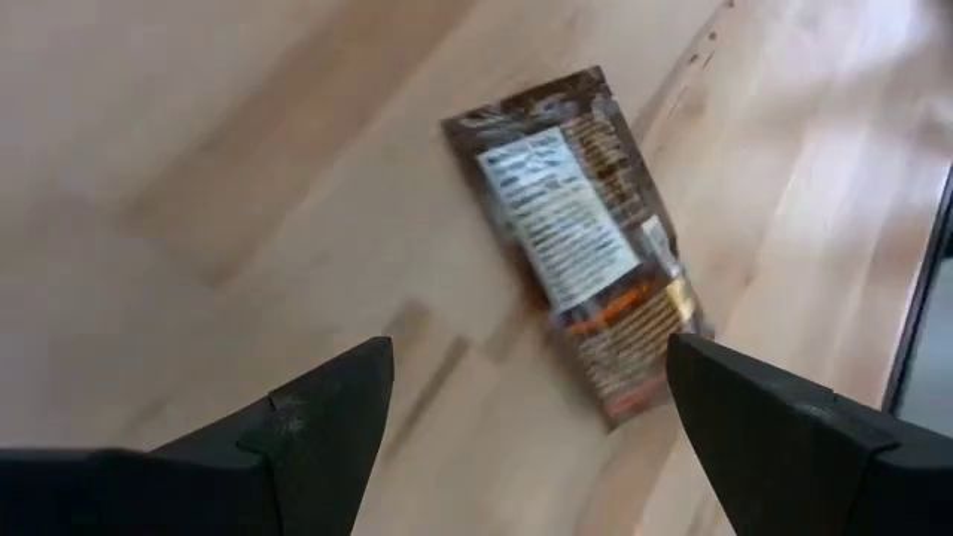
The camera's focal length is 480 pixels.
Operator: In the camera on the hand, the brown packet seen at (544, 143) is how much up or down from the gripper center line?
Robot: 3.9 centimeters up
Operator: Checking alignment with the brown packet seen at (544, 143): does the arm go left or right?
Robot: Right
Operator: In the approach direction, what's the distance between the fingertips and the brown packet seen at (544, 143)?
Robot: ~9.4 centimeters
